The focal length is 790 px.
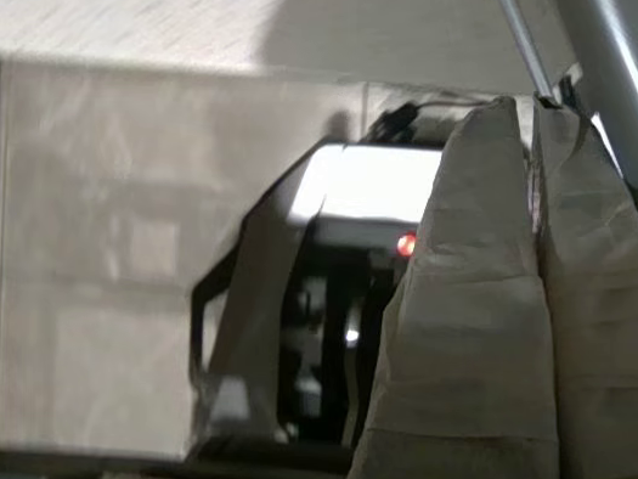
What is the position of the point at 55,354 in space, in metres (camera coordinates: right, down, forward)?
(-0.449, 0.196, 1.474)

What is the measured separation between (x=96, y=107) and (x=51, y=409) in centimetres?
55.0

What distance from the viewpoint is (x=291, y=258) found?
103.9 cm

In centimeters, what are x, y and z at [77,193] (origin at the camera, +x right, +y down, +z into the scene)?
(-39.6, -8.1, 139.0)

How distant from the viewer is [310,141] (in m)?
1.257

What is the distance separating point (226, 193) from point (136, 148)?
169 millimetres

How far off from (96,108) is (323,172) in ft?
1.693

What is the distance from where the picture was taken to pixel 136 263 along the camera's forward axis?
138.9 cm

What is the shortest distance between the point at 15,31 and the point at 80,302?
3.504 ft

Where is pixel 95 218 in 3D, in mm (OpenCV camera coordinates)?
(-366, -40, 1391)

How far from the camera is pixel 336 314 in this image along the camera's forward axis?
1050 millimetres

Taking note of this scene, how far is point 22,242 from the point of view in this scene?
1439 mm

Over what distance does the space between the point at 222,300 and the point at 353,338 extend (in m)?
0.183

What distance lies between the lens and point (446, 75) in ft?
1.183

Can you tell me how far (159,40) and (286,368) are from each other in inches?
29.04

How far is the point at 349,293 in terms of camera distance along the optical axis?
104.5 cm

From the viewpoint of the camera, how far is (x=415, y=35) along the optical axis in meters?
0.362

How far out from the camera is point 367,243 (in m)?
1.015
